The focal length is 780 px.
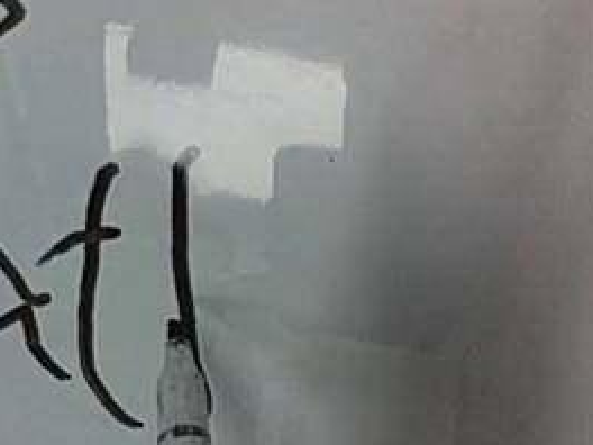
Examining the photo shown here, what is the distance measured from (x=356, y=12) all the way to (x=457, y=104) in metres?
0.023

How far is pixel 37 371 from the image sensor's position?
15.5 cm

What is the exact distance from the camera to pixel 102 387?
15.4 centimetres

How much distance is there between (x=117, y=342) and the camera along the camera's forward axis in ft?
0.495

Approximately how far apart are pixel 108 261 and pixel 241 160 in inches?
1.31

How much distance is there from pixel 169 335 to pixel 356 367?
3.6cm

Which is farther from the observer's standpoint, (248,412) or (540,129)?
(248,412)

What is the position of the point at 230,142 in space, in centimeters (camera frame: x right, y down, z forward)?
(-1.2, -1.4, 13.7)

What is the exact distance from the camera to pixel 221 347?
0.487 ft

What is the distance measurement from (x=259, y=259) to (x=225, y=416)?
0.035 meters

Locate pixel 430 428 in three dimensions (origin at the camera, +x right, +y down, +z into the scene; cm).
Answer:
(2.7, 4.0, 14.8)

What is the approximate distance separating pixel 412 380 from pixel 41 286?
76mm

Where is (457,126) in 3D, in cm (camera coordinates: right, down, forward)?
(2.8, -1.7, 13.2)

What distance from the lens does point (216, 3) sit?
0.131m

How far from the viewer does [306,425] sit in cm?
15.1

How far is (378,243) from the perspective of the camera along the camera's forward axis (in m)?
0.139

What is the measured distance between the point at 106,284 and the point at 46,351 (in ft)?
0.071

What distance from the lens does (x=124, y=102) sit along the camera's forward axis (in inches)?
5.41

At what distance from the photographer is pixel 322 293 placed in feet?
0.469
